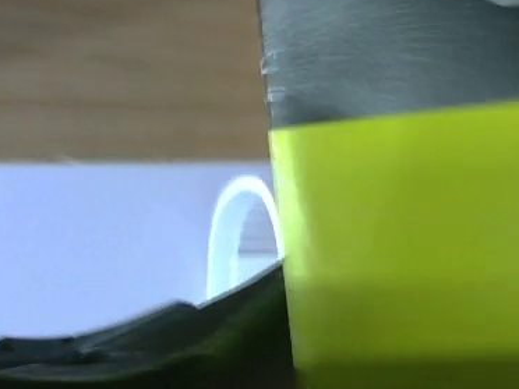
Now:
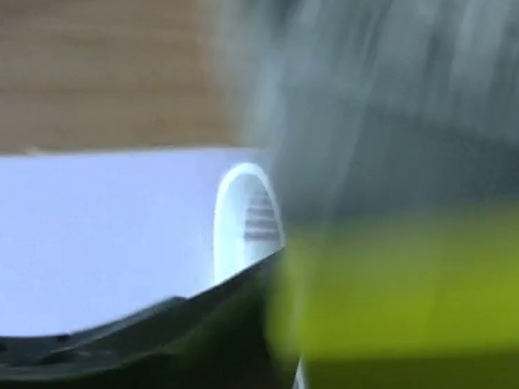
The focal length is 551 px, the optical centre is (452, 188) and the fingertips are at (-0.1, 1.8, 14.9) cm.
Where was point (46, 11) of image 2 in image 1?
[88, 33]
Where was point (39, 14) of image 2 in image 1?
[82, 35]
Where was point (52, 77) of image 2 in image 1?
[89, 93]
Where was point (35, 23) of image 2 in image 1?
[78, 43]
